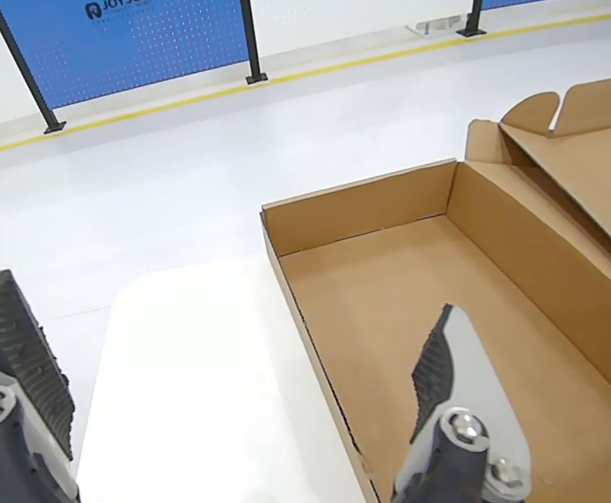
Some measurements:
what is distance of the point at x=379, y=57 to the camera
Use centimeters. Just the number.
265.9
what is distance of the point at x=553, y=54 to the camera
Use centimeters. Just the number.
250.5
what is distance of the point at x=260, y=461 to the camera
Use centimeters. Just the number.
28.6
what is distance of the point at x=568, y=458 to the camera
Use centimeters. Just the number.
29.0
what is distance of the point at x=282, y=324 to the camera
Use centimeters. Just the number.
38.4
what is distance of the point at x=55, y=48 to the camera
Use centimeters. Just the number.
224.2
